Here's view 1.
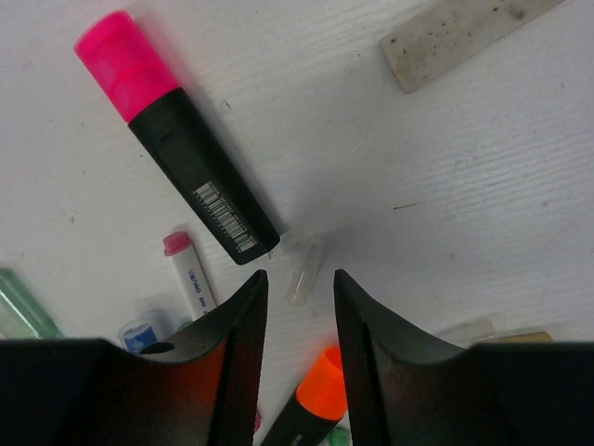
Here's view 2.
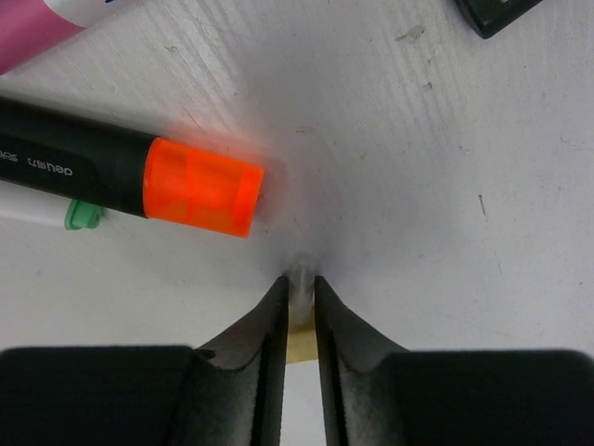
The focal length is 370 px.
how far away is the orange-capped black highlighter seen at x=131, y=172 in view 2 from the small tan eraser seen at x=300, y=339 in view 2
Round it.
~9 cm
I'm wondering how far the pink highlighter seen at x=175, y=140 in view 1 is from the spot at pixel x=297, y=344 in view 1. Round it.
~11 cm
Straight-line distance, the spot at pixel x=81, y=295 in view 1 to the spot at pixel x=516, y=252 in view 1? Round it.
~22 cm
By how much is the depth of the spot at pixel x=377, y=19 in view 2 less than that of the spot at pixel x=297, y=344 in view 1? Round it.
9 cm
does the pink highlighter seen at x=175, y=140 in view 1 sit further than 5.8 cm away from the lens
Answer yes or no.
yes
